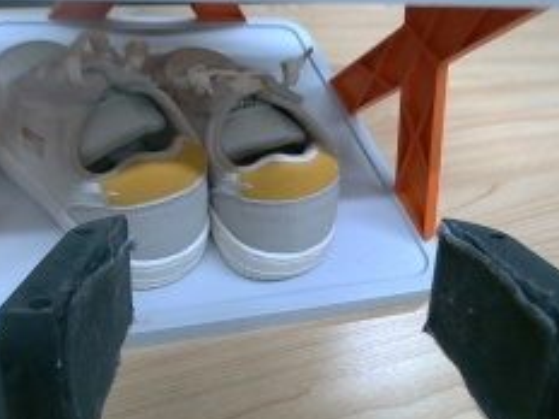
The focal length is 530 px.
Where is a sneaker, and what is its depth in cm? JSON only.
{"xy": [95, 143], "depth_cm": 21.5}
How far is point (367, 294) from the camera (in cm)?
25.7
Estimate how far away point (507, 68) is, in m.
0.45
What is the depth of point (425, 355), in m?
0.25
